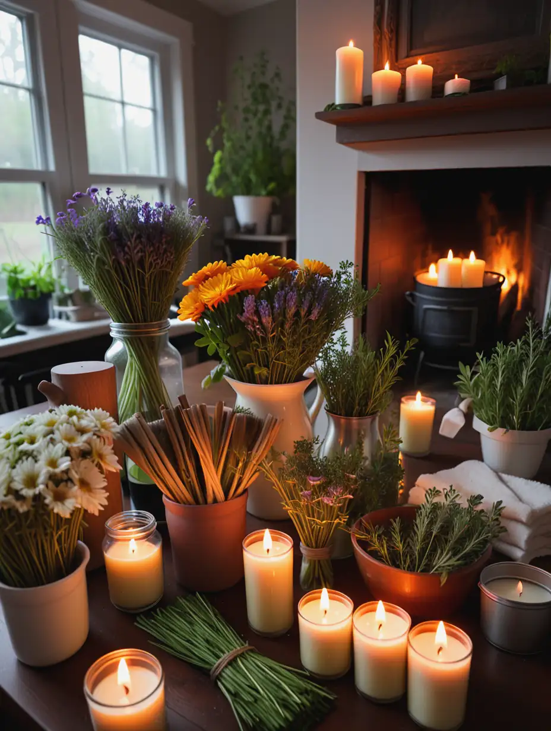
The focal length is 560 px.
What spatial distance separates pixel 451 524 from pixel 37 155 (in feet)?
8.55

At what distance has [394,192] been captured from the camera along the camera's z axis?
7.63 ft

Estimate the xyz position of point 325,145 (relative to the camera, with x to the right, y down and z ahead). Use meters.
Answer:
(0.20, -0.87, 2.22)

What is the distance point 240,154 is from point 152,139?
54 cm

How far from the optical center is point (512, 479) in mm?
899

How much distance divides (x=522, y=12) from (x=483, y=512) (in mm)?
1750

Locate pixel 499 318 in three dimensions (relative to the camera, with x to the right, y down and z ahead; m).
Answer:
(0.95, -0.20, 2.39)

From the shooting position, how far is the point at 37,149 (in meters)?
2.60

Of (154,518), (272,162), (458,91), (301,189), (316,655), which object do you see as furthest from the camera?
(272,162)

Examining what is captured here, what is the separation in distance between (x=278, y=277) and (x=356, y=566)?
1.42 ft

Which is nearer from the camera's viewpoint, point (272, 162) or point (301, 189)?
point (301, 189)

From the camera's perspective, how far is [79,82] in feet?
8.62

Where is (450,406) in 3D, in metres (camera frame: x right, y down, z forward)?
(0.65, 0.15, 2.07)

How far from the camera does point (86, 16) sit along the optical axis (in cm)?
266

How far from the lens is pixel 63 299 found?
2.63 meters

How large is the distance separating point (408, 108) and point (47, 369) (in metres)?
1.46

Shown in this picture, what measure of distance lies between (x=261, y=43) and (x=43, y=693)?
134 inches

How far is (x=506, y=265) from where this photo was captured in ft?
8.04

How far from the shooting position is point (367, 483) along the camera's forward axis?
77 centimetres

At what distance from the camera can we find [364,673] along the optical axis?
0.57m

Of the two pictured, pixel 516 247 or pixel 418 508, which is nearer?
pixel 418 508

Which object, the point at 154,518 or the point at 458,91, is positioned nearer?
the point at 154,518

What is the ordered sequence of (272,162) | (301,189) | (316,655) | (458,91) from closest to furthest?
1. (316,655)
2. (458,91)
3. (301,189)
4. (272,162)
